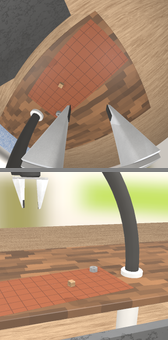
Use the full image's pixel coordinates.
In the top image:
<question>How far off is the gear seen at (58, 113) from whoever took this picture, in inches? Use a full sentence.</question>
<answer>The gear seen at (58, 113) has a depth from the camera of 18.3 inches.</answer>
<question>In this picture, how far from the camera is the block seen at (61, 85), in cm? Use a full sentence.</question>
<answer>The z-distance from the camera to the block seen at (61, 85) is 39.8 centimetres.</answer>
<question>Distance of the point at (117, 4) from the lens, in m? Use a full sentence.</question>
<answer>The camera is separated from the point at (117, 4) by 0.790 metres.</answer>
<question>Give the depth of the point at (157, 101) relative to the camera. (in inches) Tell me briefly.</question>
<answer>The point at (157, 101) sits 53.3 inches from the camera.</answer>
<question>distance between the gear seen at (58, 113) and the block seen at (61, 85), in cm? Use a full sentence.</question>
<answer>A straight line from the gear seen at (58, 113) to the block seen at (61, 85) would be 17.5 centimetres long.</answer>
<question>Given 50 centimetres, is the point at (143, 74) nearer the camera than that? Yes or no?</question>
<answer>no</answer>
